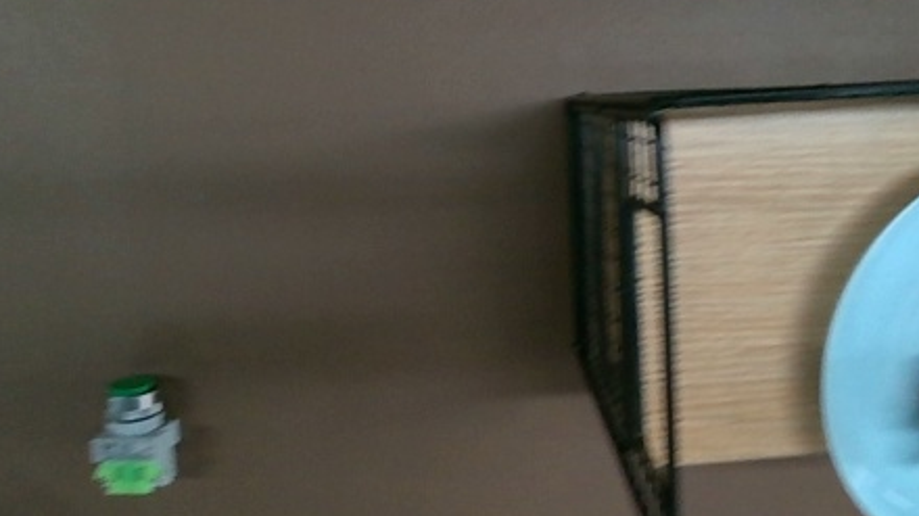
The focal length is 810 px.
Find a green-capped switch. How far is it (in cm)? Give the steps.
Location: (132, 435)
Edge pixels: (134, 377), (134, 496)
Size in the image = 496 − 377 = 119 px
Physical size ≈ 7.0 cm
Distance from the camera = focal length × physical size / size in the image = 810 × 7.0 / 119 = 47.6 cm
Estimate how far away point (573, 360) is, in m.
0.507
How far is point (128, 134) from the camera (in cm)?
46.2
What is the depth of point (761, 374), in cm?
34.0
